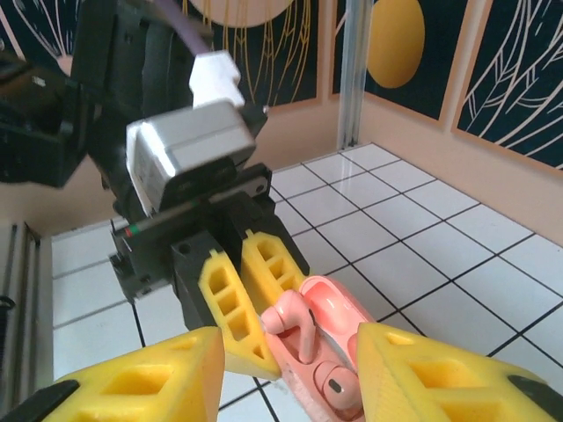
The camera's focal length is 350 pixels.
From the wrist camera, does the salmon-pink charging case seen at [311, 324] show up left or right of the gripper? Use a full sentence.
From the hand's current position, the salmon-pink charging case is to the right.
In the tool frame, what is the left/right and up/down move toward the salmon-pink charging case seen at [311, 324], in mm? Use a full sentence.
Move the gripper 11 millimetres to the right and 37 millimetres down.
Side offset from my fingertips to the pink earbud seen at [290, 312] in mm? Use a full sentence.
The lateral shift required before the jaws line up with the pink earbud seen at [290, 312] is 2 millimetres to the right.
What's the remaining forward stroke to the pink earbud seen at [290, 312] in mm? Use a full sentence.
Along where the gripper points, the separation between its tips and the pink earbud seen at [290, 312] is 46 millimetres.
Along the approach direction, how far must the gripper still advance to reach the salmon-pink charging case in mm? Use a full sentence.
In the pointing direction, the distance still to close between the jaws and the salmon-pink charging case is 45 millimetres.
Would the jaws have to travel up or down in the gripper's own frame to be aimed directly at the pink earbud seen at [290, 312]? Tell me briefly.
Shift down.
